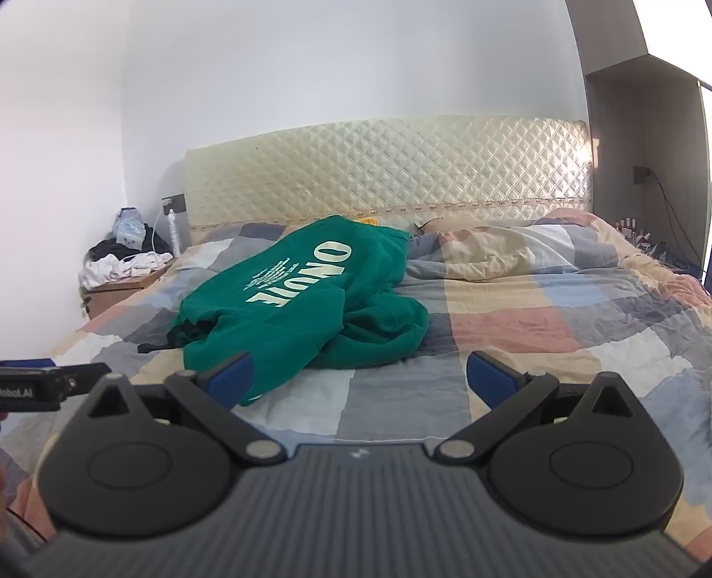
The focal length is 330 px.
Input: How far is the rumpled duvet at pixel column 511, row 249 from where the picture was taken in centimeters? Just the number.
Output: 86
Input: What is the distance between the camera and the surface at column 534, row 62 in centimeters? Just the number.
Output: 132
Input: From the camera's point of view, is the surface at column 286, row 144 more than 60 centimeters away? Return a boolean.
Output: True
Input: Now find how far the surface at column 410, row 75 is from the rumpled duvet at pixel column 511, row 249. Measure in centimeters. Just the number.
Output: 108
Input: Please tell me the depth of the surface at column 410, row 75 as seen from the camera. Measure in centimeters. Just the number.
Output: 140
Input: How far away from the viewer does the surface at column 519, row 17 sit in centimeters? Just the number.
Output: 126
Input: the surface at column 248, row 120 further than 60 centimeters from cam
Return a boolean.
Output: True
